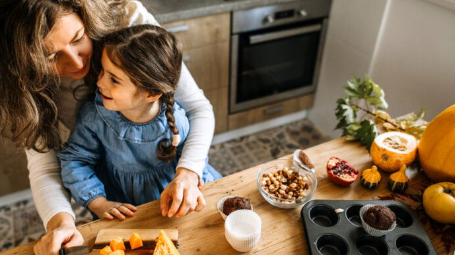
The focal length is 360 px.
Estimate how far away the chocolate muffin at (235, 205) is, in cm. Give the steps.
Edge pixels: (222, 208), (250, 201)
True size ≈ 7.3 cm
Apparent size = sqrt((250 - 222)^2 + (208 - 201)^2) = 29 px
Distance = focal length * true size / apparent size = 360 * 7.3 / 29 = 90.6 cm
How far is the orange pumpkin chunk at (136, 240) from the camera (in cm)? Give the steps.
Edge pixels: (133, 233), (137, 248)
True size ≈ 3.7 cm
Apparent size = sqrt((137 - 133)^2 + (248 - 233)^2) = 16 px
Distance = focal length * true size / apparent size = 360 * 3.7 / 16 = 83.2 cm
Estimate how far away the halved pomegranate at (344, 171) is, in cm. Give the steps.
Edge pixels: (328, 159), (354, 181)
True size ≈ 9.4 cm
Apparent size = sqrt((354 - 328)^2 + (181 - 159)^2) = 34 px
Distance = focal length * true size / apparent size = 360 * 9.4 / 34 = 99.5 cm
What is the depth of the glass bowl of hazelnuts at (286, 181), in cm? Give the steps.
Edge pixels: (257, 183), (317, 183)
True size ≈ 16.2 cm
Apparent size = 317 - 257 = 60 px
Distance = focal length * true size / apparent size = 360 * 16.2 / 60 = 97.2 cm
